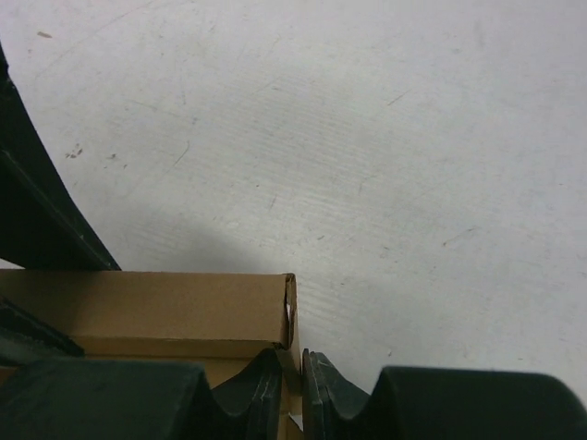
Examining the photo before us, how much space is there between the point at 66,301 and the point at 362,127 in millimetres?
184

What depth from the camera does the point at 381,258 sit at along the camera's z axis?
7.91 inches

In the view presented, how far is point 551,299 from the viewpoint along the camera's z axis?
0.19m

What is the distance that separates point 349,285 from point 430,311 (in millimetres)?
44

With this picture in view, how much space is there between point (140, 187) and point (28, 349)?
0.14 metres

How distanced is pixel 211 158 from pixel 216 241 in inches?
2.14

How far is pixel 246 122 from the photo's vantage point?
0.766 ft

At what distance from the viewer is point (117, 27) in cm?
26.6

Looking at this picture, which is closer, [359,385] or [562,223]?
[359,385]

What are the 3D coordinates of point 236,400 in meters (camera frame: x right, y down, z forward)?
(-0.013, 0.041, 0.081)

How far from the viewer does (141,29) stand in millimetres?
264

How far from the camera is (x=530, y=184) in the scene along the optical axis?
0.21 metres

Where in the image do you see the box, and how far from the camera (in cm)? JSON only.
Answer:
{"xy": [147, 307], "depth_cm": 11.2}

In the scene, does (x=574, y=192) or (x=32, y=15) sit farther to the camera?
(x=32, y=15)

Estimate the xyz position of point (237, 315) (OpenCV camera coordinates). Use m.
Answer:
(-0.017, 0.029, 0.109)

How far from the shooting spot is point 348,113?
233mm

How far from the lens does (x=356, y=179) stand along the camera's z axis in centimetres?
21.7

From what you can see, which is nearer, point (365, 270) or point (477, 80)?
point (365, 270)
